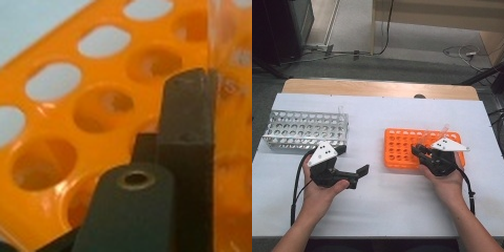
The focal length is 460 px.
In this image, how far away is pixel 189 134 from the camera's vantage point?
7.8cm

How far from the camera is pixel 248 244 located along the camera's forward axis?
0.289 ft

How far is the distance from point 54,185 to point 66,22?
0.067 m

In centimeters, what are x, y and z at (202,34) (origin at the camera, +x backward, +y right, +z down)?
(-15.0, 2.6, -3.0)

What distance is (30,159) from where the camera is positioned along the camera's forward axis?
0.428ft

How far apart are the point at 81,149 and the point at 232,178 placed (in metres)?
0.049

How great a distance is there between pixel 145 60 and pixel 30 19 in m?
0.129

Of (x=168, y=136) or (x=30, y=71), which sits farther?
(x=30, y=71)

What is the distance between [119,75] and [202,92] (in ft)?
0.186

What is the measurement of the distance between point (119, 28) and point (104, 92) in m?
0.030

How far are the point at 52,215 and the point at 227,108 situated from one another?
0.054 m

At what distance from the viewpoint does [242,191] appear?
92mm

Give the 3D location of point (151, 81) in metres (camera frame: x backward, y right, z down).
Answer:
(-0.140, 0.008, -0.014)

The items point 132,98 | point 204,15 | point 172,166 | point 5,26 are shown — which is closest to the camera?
point 172,166

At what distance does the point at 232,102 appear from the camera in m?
0.081

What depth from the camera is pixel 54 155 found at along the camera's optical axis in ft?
0.430

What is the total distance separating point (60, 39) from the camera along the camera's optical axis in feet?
0.522

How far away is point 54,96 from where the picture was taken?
15.3 centimetres

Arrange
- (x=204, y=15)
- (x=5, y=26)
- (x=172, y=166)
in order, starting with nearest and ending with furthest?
(x=172, y=166) → (x=204, y=15) → (x=5, y=26)

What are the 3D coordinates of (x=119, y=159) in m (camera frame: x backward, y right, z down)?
(-0.122, -0.001, 0.009)

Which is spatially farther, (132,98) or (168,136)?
(132,98)

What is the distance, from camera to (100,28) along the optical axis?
16.6cm
